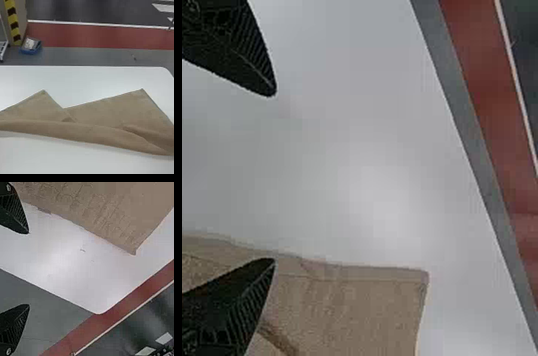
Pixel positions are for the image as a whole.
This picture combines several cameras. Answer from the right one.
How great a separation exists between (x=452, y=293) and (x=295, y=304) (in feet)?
0.926

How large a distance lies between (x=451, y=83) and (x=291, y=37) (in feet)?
6.038

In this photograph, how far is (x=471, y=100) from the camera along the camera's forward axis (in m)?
2.148

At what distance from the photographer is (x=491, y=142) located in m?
2.362

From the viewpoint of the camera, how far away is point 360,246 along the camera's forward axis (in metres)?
0.360

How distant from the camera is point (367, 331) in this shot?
35.3cm

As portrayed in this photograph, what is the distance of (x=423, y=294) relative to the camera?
412mm

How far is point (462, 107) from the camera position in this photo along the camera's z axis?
6.755 ft

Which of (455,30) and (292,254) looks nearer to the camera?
(292,254)

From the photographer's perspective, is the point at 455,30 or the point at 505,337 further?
the point at 455,30

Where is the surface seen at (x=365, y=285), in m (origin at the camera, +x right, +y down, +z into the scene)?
(0.006, 0.117, 0.352)

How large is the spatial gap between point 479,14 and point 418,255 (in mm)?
2363

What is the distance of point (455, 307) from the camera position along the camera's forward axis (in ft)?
1.624

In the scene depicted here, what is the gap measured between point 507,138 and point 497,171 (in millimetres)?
368

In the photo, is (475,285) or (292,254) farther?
(475,285)

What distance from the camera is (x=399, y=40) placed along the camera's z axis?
39.5 cm

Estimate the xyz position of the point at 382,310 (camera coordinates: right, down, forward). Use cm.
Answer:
(2.7, 15.2, 36.8)

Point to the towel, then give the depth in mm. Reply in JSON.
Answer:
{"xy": [348, 303], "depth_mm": 337}
